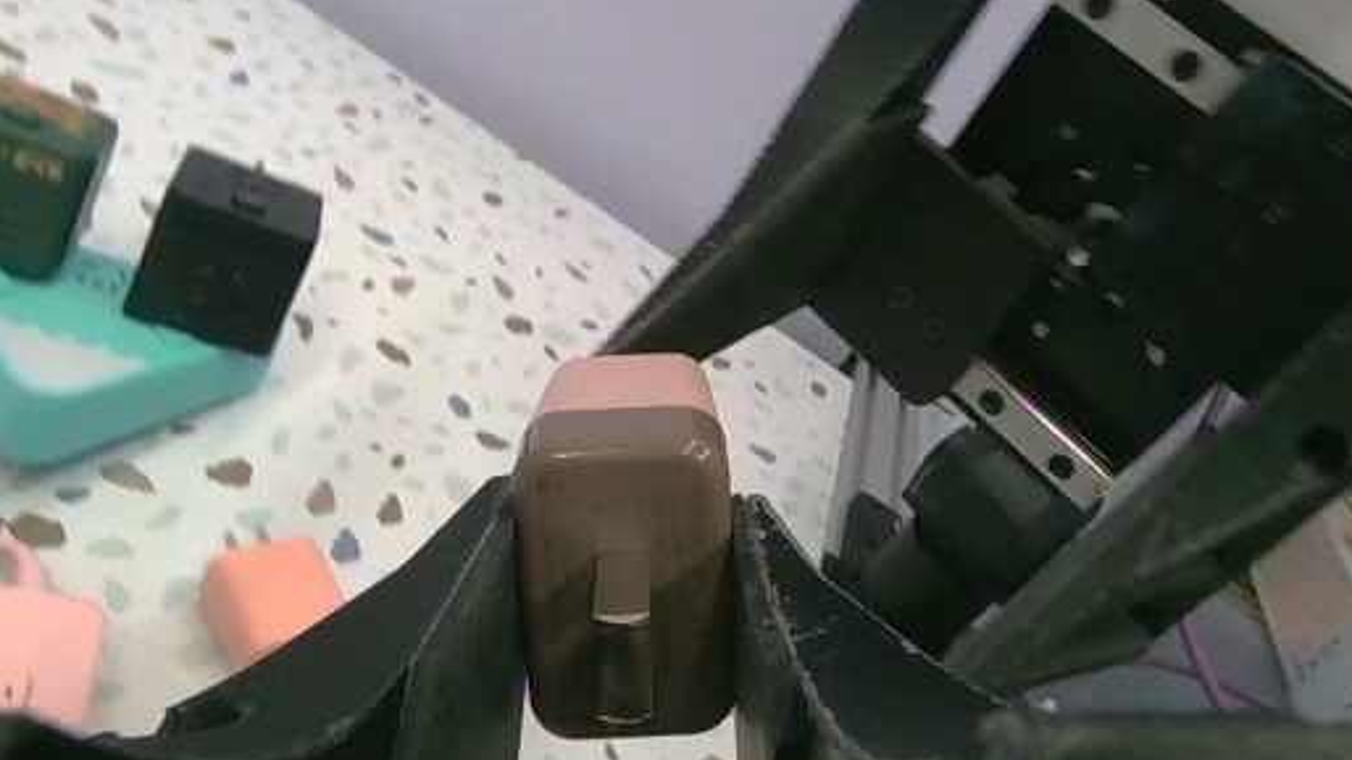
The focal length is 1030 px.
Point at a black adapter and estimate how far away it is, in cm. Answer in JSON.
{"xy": [224, 245], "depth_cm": 40.2}
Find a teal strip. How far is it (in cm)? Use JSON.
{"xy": [40, 369], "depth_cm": 35.4}
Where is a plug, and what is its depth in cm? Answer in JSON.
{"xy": [627, 566], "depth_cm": 12.3}
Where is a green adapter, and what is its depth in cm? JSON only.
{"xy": [1, 166], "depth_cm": 36.9}
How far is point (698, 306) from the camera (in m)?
0.19
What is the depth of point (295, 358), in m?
0.50
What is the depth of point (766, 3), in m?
0.74
